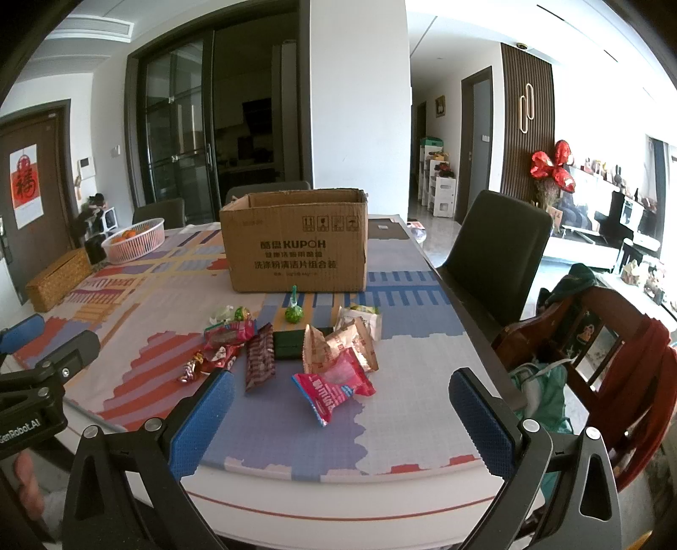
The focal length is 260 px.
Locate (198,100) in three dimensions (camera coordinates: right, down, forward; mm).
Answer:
(-1035, -1370, 1279)

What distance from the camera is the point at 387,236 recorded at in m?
0.677

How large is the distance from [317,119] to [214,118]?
0.813 m

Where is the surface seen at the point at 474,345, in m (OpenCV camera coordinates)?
(0.179, 0.073, 0.318)

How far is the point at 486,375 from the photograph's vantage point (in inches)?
10.61

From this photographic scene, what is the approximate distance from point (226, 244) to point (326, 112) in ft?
4.360

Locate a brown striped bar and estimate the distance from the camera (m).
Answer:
(259, 360), 0.284 m

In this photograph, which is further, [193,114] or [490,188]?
[490,188]

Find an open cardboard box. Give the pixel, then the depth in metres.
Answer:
(296,246), 0.390 metres

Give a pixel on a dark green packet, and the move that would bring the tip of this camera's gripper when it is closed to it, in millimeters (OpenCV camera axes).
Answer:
[288,344], offset (-69, 30, 191)

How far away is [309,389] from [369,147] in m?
1.516

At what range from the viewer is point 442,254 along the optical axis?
2.401 metres

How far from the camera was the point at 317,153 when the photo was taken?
4.659ft

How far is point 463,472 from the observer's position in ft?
0.563

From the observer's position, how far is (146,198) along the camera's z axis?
5.384ft

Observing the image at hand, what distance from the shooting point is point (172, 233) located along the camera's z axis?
2.708 feet

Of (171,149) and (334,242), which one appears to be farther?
(171,149)

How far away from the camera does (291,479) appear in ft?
0.580

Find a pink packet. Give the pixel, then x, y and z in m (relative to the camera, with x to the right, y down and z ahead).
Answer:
(334, 387), at (-0.007, 0.091, 0.235)

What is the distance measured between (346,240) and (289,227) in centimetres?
8.7
